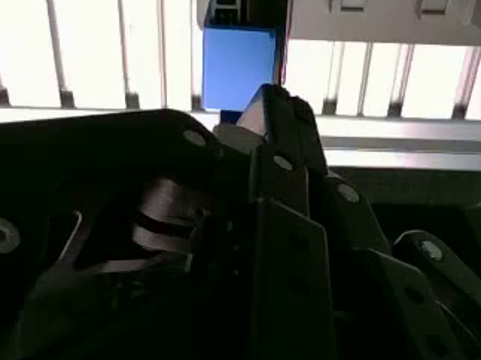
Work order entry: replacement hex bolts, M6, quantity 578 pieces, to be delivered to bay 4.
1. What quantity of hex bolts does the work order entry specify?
578 pieces
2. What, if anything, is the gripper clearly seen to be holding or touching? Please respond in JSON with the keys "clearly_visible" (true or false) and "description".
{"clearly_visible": false, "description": "The gripper is in deep shadow, and no object can be clearly made out in its grasp."}
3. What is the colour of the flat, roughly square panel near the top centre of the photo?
The panel is blue.
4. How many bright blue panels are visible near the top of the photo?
There is one bright blue panel near the top of the photo.
5. How wide is the disk at (239,66), for grasping purposes?
Approx. 0.9in
